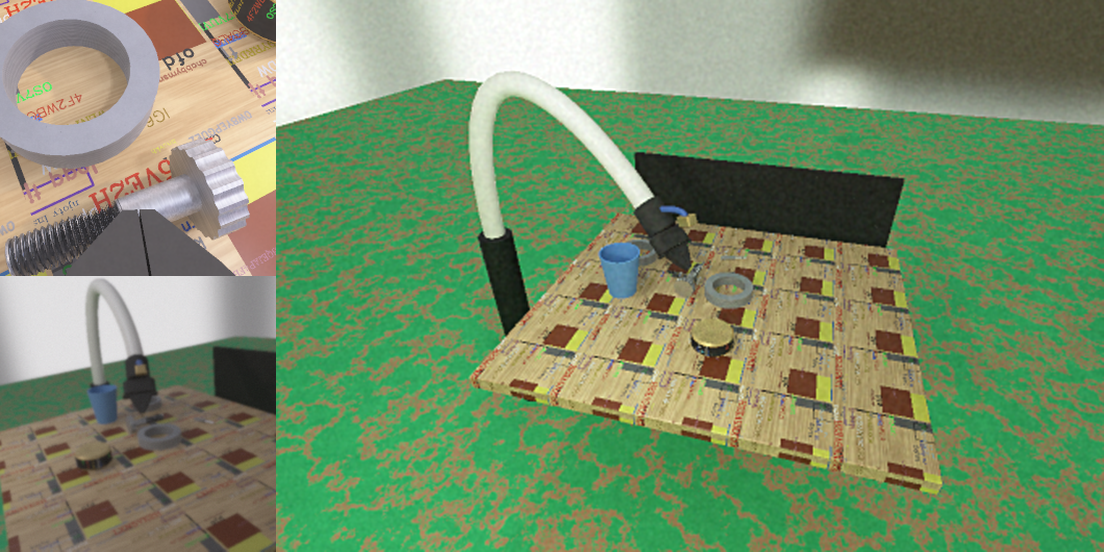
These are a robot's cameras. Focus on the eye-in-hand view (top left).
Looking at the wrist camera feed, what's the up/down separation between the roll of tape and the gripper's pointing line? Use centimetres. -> Up: 5.9cm.
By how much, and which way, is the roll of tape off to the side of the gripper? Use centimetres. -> Left: 5.2cm.
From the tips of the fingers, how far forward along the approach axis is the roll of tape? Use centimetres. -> 11.6cm.
